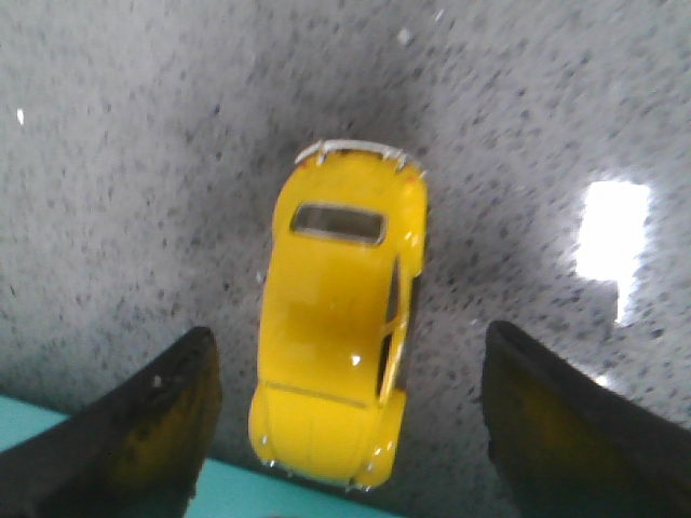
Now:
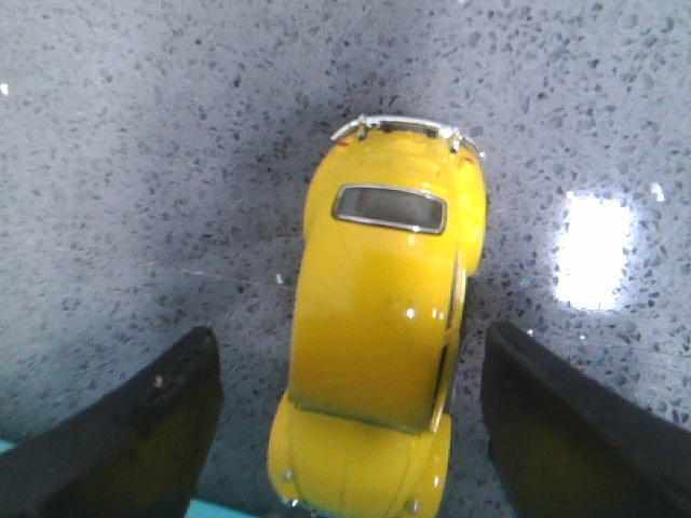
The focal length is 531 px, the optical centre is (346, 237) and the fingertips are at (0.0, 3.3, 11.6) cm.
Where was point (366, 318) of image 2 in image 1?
[319, 314]
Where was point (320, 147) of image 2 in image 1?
[289, 165]
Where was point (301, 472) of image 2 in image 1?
[275, 438]
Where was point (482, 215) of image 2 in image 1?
[420, 224]
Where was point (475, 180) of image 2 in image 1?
[415, 196]
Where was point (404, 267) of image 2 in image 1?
[349, 272]
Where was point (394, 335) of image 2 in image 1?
[343, 327]
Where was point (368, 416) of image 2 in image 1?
[326, 392]
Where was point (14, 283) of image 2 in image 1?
[35, 281]
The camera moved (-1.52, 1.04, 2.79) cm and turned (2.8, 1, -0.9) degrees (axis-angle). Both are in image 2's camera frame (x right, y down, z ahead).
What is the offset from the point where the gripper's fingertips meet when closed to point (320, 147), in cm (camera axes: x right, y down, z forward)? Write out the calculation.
In image 1: (289, 165)
Lens distortion: small
Corrected for the turn = (289, 165) rotated by (-2.8, -1, 0.9) degrees = (281, 190)
Shift in y = 190 - 147 = 43 px
Pixels from centre = 190 - 237 = -47 px
Depth = (focal length · move down - pixels from centre · move ahead) / shift = (531 · 1.04 - (-47) · 2.79) / 43 = (552.24 - (-131.13)) / 43 = 683.37 / 43 = 15.9 cm
Right of the camera = (x - centre x) · depth / focal length = (320 - 346) · 15.9 / 531 = -0.8 cm
Down from the camera = (y - centre y) · depth / focal length = (147 - 237) · 15.9 / 531 = -2.7 cm
From the fingertips = (right, down, depth) - fingertips = (-0.8, -2.7, 15.9) - (0.0, 3.3, 11.6) = (-0.8, -6.0, 4.3) cm
Between the fingers? no
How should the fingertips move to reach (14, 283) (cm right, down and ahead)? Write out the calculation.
In image 1: (35, 281)
Lens distortion: small
Corrected for the turn = (35, 281) rotated by (-2.8, -1, 0.9) degrees = (20, 303)
Shift in y = 303 - 283 = 20 px
Pixels from centre = 303 - 237 = 66 px
Depth = (focal length · move down - pixels from centre · move ahead) / shift = (531 · 1.04 - 66 · 2.79) / 20 = (552.24 - 184.14) / 20 = 368.1 / 20 = 18.4 cm
Right of the camera ≈ -11.3 cm
Down from the camera ≈ 1.6 cm
From the fingertips = (right, down, depth) - fingertips = (-11.3, 1.6, 18.4) - (0.0, 3.3, 11.6) = (-11.3, -1.7, 6.8) cm
Between the fingers? no
